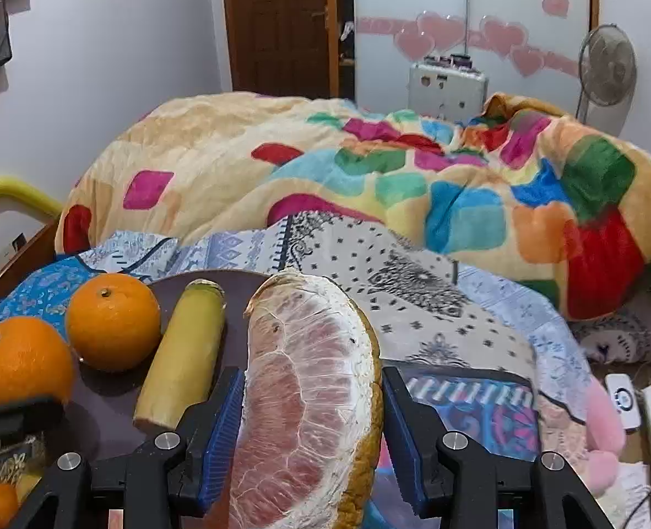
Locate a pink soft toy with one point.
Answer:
[605,425]

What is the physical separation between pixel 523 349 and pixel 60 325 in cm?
38.1

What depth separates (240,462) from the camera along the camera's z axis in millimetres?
97

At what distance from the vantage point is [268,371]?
0.377ft

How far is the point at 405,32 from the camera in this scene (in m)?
1.521

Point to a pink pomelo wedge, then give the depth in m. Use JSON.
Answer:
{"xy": [305, 414], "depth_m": 0.098}

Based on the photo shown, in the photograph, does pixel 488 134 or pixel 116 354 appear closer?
pixel 116 354

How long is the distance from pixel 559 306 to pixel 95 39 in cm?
195.1

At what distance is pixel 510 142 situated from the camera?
0.683 m

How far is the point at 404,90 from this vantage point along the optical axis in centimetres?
171.2

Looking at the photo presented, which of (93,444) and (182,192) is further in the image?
(182,192)

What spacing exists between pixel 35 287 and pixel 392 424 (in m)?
0.383

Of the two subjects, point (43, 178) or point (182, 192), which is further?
point (43, 178)

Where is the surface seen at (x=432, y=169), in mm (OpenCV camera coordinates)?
(177, -158, 532)

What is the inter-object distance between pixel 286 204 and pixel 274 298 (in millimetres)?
279

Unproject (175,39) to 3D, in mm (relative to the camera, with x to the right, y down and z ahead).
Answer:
(-943, -1505, 1718)

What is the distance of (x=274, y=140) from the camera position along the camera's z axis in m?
0.614

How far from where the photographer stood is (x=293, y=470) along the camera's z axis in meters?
0.088

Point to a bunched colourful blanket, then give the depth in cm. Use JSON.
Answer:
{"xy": [428, 187], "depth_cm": 45.7}

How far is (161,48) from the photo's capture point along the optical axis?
1.602 metres
